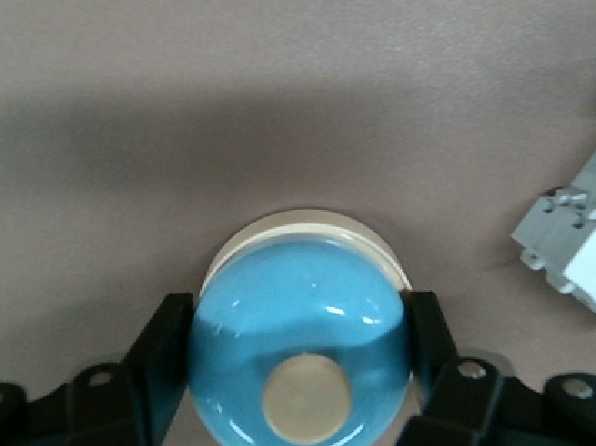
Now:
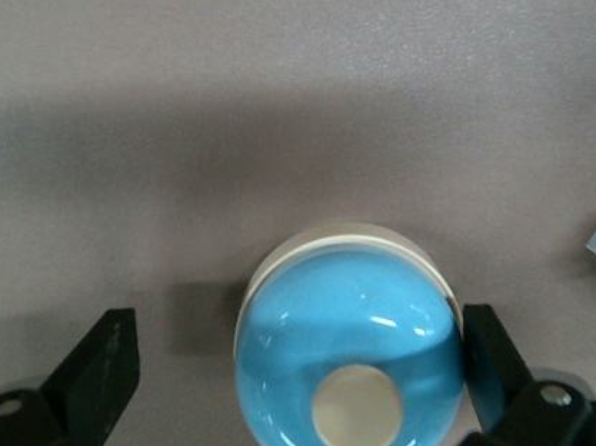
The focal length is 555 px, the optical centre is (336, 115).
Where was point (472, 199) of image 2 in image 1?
[399, 188]
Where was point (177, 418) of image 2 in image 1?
hidden
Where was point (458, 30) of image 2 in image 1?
[387, 21]
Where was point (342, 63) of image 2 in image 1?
[272, 52]
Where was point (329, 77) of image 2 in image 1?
[259, 66]
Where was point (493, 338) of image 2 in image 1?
on the gripper
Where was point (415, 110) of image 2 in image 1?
[344, 100]
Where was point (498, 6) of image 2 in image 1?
out of view
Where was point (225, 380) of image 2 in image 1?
hidden
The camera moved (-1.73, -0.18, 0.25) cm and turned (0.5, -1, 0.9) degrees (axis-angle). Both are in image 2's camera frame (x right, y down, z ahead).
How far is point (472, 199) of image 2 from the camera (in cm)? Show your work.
Same point in image 1: (399, 188)
Lens distortion: small
Without the rotation = (399, 188) rotated by (-0.5, 1, -0.9) degrees = (410, 192)
Parallax in x = 410 - 472 = -62 px
Pixels from centre = 410 - 336 = 74 px
Depth = (focal length * move right - pixels from centre * move ahead) / parallax = (555 * (-1.73) - 74 * 0.25) / (-62) = (-960.15 - 18.5) / (-62) = -978.65 / (-62) = 15.8 cm
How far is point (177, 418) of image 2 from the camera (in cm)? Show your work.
Same point in image 1: hidden, so can't triangulate
Depth by eye ≈ 15.8 cm
